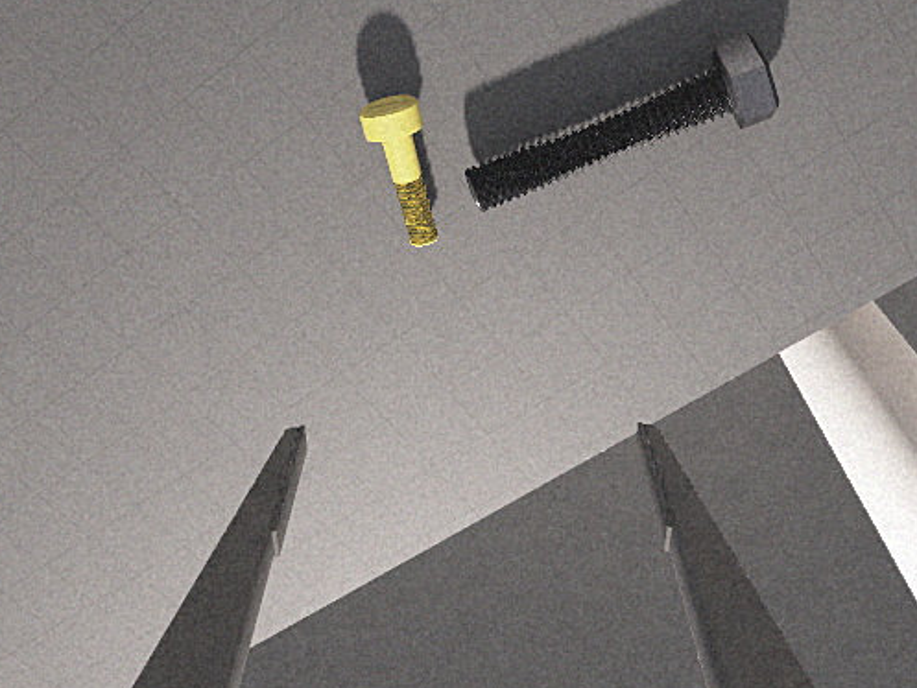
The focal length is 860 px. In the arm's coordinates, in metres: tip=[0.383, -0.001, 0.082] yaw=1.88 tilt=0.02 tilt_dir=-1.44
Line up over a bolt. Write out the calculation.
Bolt: at (403, 159)
Spot straight below the gripper: (479, 186)
Error right in the picture ≈ -0.025 m
Error up in the picture ≈ 0.015 m
Picture right, in the arm's axes = (cos(yaw), sin(yaw)) = (cos(1.88), sin(1.88)) = (-0.304, 0.953)
Picture up, in the arm's axes = (-sin(yaw), cos(yaw)) = (-0.953, -0.304)
Move = error right × picture right + error up × picture up = -0.025 × (-0.304, 0.953) + 0.015 × (-0.953, -0.304) = (-0.007, -0.028) m
New position = tip + move = (0.383, -0.001) + (-0.007, -0.028) = (0.376, -0.029) m
Distance to move = √((-0.007)² + (-0.028)²) = 0.029 m
Lined up already (within 0.02 m)? 0.029 ≥ 0.02, so no
